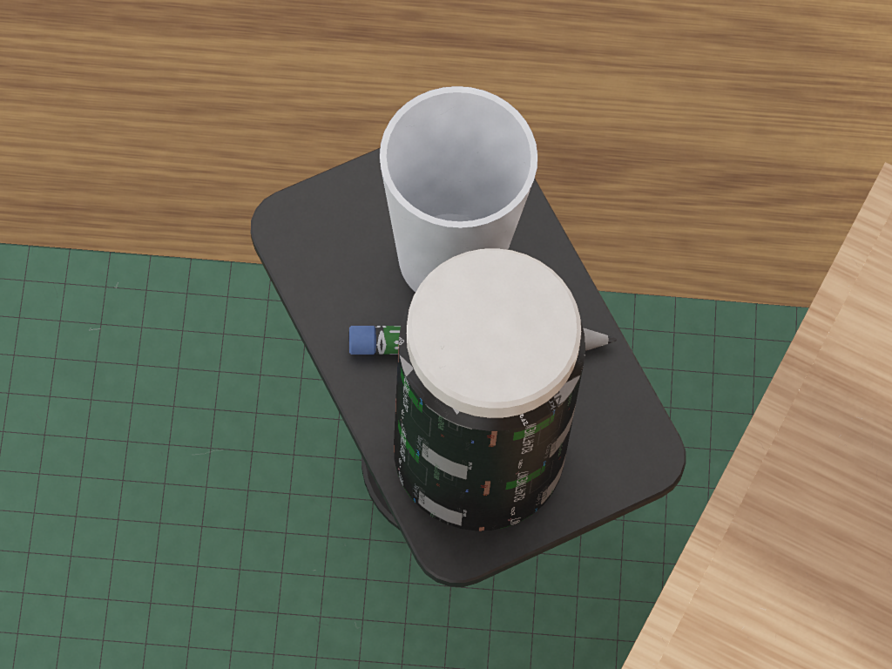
> Looking at this photo, what's the depth of the jar seen at (486, 388)?
[a] 1.3 m
[b] 0.3 m
[c] 2.6 m
[d] 0.6 m
[a]
> Would you say the jar seen at (486, 388) is wider than 0.03 m?
[a] No
[b] Yes
[b]
